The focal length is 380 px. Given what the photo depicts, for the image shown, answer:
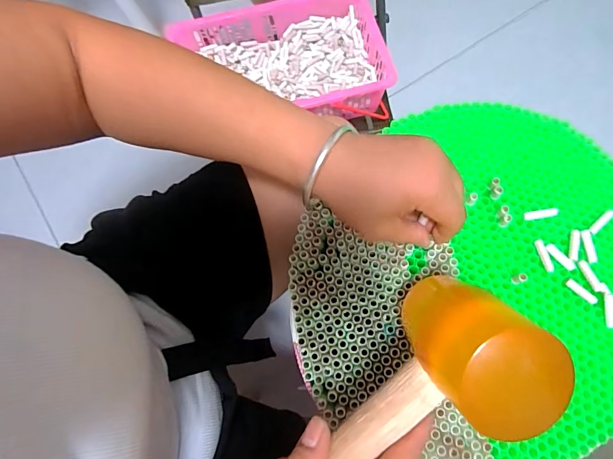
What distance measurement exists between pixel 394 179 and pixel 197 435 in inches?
11.86

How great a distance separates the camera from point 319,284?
0.316 metres

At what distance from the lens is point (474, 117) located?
1.146 ft

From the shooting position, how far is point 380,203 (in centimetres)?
24.7

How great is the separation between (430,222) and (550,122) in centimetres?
17.0

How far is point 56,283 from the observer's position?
0.264 meters

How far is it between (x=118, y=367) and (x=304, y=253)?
15.4cm

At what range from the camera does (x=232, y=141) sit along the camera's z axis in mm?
278

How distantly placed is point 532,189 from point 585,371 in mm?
162

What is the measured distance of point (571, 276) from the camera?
0.299m

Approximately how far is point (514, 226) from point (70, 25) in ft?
1.221

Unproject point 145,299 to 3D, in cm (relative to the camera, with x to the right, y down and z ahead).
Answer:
(-15.7, 7.1, 39.7)

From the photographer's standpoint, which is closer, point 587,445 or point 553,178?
point 587,445

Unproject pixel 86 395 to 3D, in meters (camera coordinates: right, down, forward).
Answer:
(-0.131, 0.101, 0.243)

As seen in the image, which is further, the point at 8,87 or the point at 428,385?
the point at 8,87

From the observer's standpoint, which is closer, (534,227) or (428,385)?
(428,385)

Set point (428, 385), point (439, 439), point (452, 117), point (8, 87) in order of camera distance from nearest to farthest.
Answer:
point (428, 385)
point (8, 87)
point (439, 439)
point (452, 117)

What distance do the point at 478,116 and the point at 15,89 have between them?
35.1 centimetres

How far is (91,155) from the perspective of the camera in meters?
0.998

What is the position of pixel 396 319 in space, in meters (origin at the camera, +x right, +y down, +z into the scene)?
(0.075, 0.074, 0.299)

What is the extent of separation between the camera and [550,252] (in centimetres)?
30.4

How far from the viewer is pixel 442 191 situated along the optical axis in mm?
234

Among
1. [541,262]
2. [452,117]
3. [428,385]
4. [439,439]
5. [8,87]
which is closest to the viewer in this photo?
[428,385]
